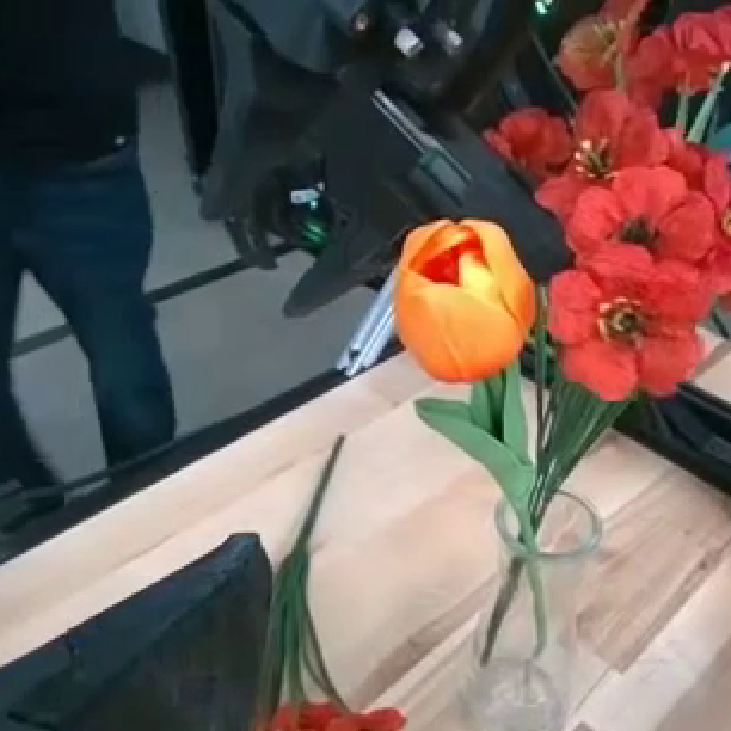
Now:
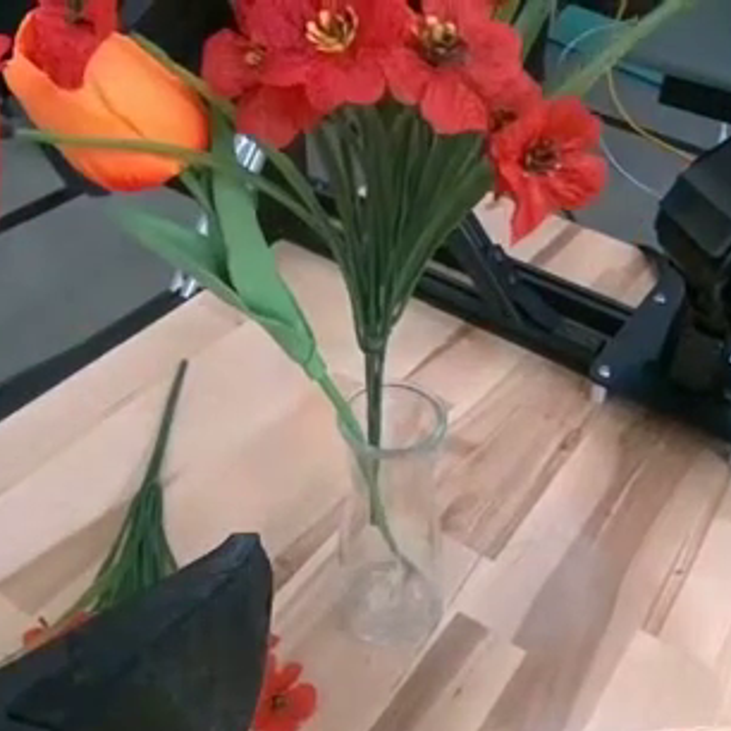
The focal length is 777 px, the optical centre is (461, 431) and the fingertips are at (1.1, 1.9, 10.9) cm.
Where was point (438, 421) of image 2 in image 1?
[593, 530]
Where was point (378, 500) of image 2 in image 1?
[512, 595]
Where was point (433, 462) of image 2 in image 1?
[582, 569]
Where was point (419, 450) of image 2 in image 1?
[571, 556]
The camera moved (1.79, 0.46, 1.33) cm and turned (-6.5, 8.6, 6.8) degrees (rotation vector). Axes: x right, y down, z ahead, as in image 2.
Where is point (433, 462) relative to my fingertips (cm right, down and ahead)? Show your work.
Same point in image 1: (582, 569)
Lens distortion: small
Corrected for the turn = (582, 569) rotated by (6.5, -8.6, -6.8) degrees = (474, 470)
Disparity in x = 474 - 433 = 41 px
Pixels from centre = 474 - 461 = 13 px
Depth = (focal length * move right - pixels from centre * move ahead) / disparity = (777 * 1.79 - 13 * 1.33) / 41 = (1390.83 - 17.29) / 41 = 1373.54 / 41 = 33.5 cm
Right of the camera = (x - centre x) * depth / focal length = (433 - 461) * 33.5 / 777 = -1.2 cm
Down from the camera = (y - centre y) * depth / focal length = (462 - 431) * 33.5 / 777 = 1.3 cm
Offset = (right, down, depth) - fingertips = (-1.2, 1.3, 33.5) - (1.1, 1.9, 10.9) = (-2.3, -0.6, 22.6) cm
Is that point where the fingertips would close? no
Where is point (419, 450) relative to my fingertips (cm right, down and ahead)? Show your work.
Same point in image 1: (571, 556)
Lens distortion: small
Corrected for the turn = (571, 556) rotated by (6.5, -8.6, -6.8) degrees = (462, 459)
Disparity in x = 462 - 419 = 43 px
Pixels from centre = 462 - 461 = 1 px
Depth = (focal length * move right - pixels from centre * move ahead) / disparity = (777 * 1.79 - 1 * 1.33) / 43 = (1390.83 - 1.33) / 43 = 1389.5 / 43 = 32.3 cm
Right of the camera = (x - centre x) * depth / focal length = (419 - 461) * 32.3 / 777 = -1.7 cm
Down from the camera = (y - centre y) * depth / focal length = (450 - 431) * 32.3 / 777 = 0.8 cm
Offset = (right, down, depth) - fingertips = (-1.7, 0.8, 32.3) - (1.1, 1.9, 10.9) = (-2.8, -1.1, 21.4) cm
Is that point where the fingertips would close? no
